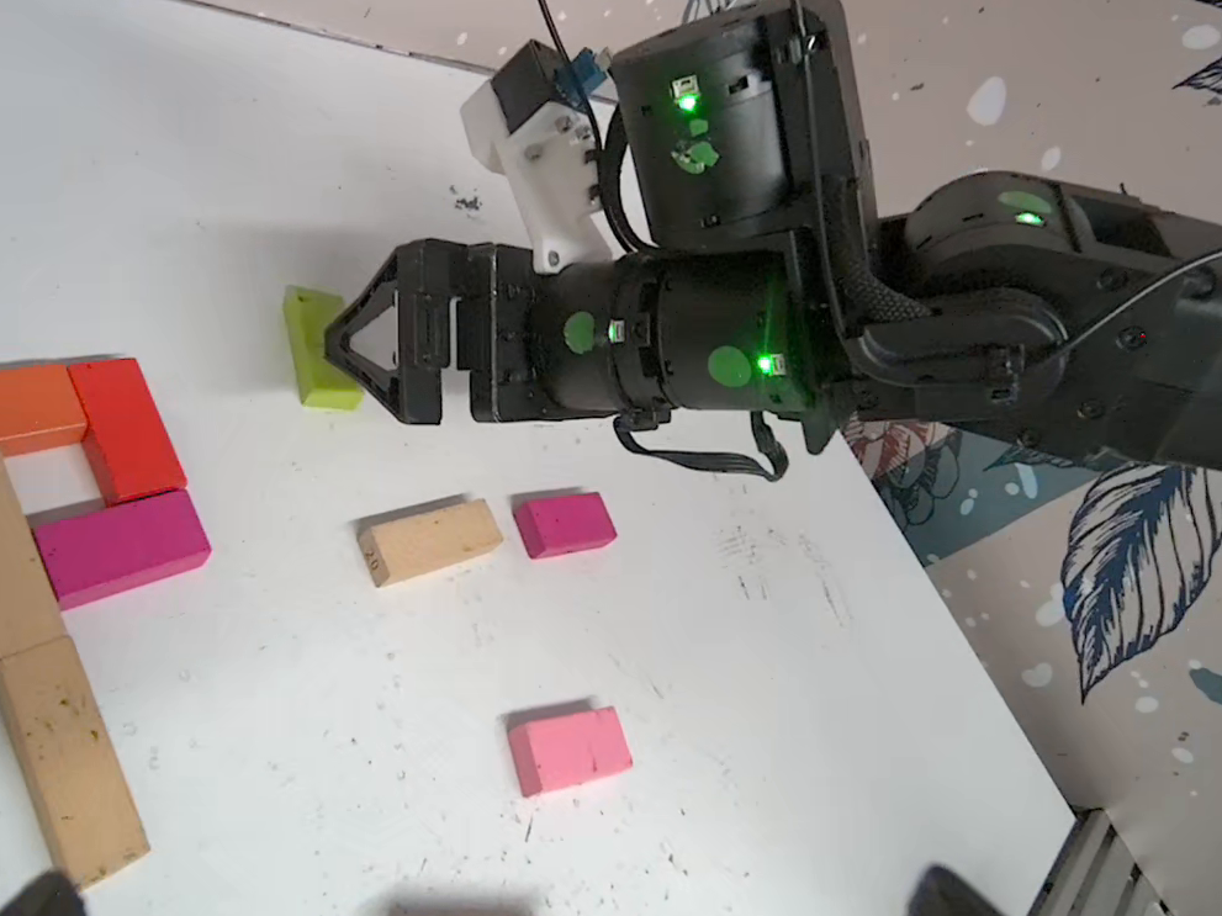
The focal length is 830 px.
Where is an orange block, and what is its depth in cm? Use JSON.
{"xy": [5, 407], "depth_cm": 31.9}
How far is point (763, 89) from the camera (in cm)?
23.9
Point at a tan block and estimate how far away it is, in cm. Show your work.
Location: (63, 746)
Endpoints: (28, 651), (109, 875)
Apparent span = √((109 - 28)² + (875 - 651)²) = 238 px
True span ≈ 7.4 cm
Distance from the camera = focal length · true span / apparent span = 830 · 7.4 / 238 = 25.8 cm
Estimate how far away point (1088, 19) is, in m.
0.627
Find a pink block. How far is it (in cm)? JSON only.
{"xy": [137, 540], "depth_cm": 32.3}
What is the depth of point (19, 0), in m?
0.449
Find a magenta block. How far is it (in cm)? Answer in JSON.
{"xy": [564, 525], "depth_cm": 46.7}
